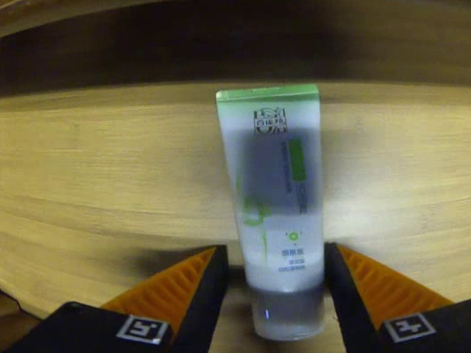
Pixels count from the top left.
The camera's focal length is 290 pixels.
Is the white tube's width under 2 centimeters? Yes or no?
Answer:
no
